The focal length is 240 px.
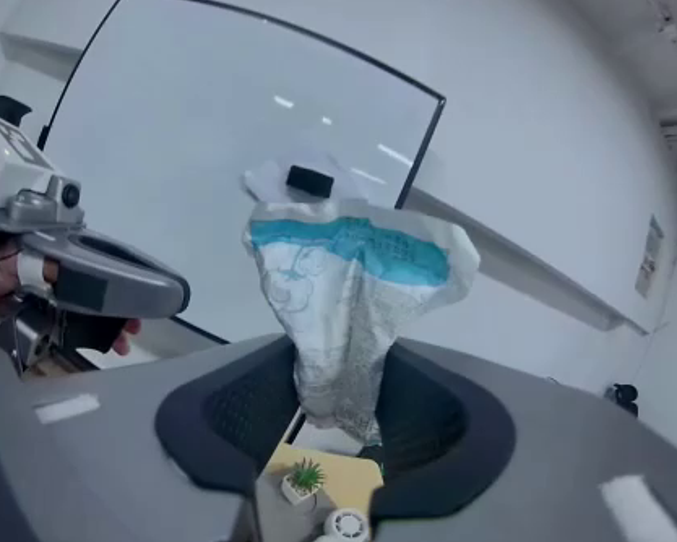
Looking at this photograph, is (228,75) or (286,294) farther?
(228,75)

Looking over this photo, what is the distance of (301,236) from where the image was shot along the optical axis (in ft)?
0.324

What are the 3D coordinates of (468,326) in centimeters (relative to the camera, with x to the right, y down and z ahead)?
(60.8, 28.1, 109.4)

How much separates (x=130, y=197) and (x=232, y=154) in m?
0.330

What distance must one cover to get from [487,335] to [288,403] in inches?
51.03

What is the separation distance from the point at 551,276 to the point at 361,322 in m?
1.513

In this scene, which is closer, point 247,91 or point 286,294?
point 286,294

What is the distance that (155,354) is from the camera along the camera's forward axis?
3.277ft

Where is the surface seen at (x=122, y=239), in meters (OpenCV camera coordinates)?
(-0.621, -0.065, 0.573)

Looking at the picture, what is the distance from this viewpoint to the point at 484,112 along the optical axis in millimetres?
709

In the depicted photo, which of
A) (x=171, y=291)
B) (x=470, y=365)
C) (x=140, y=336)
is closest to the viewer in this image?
(x=470, y=365)

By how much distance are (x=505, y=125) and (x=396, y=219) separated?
1.036m

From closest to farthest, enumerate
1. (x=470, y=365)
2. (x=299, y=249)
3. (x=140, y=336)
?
(x=470, y=365), (x=299, y=249), (x=140, y=336)

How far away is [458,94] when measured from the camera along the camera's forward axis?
684 millimetres

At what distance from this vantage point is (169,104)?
48.8 cm

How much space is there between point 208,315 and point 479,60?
1.306 m

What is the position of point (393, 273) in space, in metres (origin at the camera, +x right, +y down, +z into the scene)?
(0.021, 0.001, 0.094)

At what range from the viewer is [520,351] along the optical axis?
3.886ft

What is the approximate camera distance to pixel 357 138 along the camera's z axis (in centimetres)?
56.0

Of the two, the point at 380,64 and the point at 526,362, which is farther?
the point at 526,362

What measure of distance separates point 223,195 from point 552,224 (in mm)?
1263

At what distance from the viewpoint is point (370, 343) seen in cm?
10.1

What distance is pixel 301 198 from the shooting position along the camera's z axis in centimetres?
58.6
